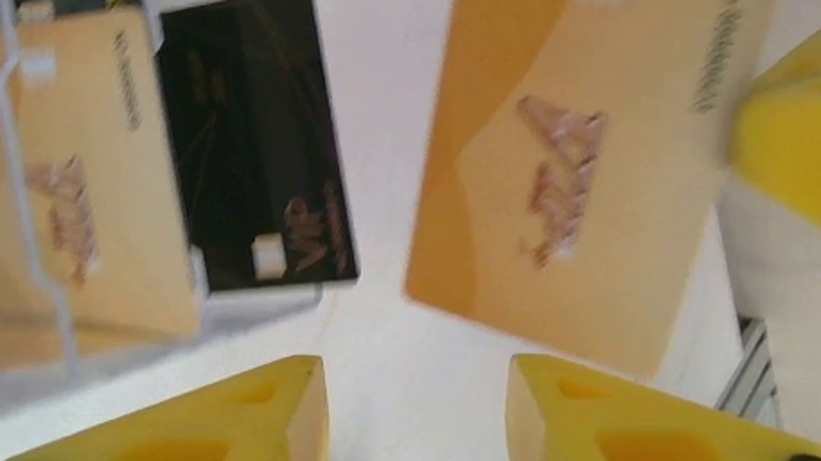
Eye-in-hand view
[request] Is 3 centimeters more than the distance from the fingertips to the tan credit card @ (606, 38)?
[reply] No.
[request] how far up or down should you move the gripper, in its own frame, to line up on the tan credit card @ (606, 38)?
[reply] 3.2 centimeters up.
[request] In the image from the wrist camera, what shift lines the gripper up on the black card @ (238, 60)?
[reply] 5.0 centimeters left and 0.2 centimeters up.
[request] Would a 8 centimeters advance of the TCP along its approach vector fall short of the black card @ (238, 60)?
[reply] Yes.
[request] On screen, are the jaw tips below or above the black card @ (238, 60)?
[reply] Below.
